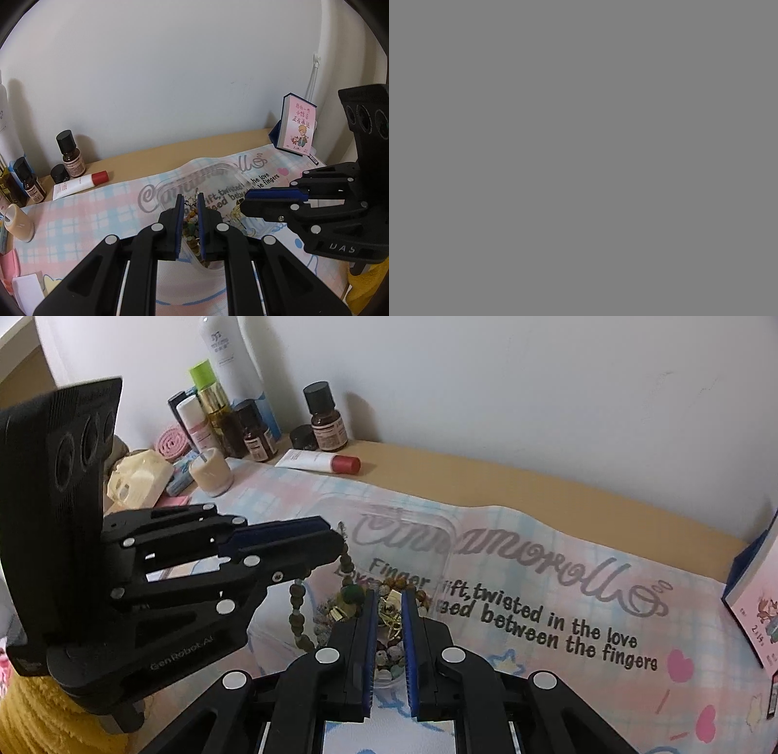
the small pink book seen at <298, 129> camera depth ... 31.6 cm
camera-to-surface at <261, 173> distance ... 27.9 cm
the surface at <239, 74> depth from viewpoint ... 30.3 cm
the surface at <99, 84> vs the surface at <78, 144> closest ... The surface at <99, 84>
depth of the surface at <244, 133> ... 40.8 cm
